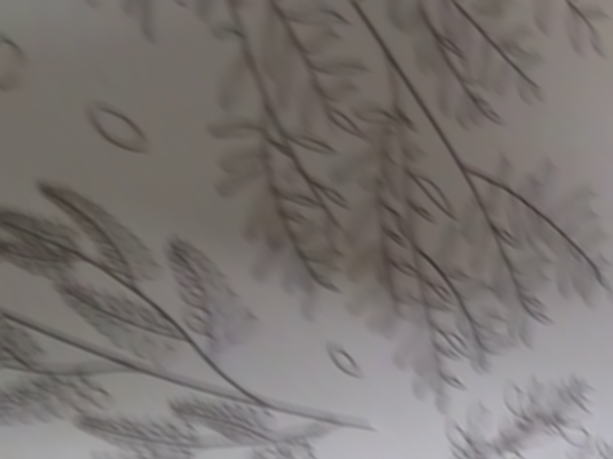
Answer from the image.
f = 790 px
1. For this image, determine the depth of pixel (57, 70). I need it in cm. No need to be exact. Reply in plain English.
I'd estimate 10cm.
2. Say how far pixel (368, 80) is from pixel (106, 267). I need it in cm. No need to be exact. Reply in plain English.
Approximately 5cm.
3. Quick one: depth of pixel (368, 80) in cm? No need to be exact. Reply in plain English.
12cm.
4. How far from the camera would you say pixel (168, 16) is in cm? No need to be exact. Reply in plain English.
It's about 11cm away.
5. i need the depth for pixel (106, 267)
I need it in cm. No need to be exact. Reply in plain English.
11cm from the camera.
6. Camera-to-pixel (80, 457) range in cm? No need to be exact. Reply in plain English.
Estimated at 11cm.
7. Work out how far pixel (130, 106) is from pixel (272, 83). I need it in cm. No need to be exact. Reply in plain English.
Straight line: 2cm.
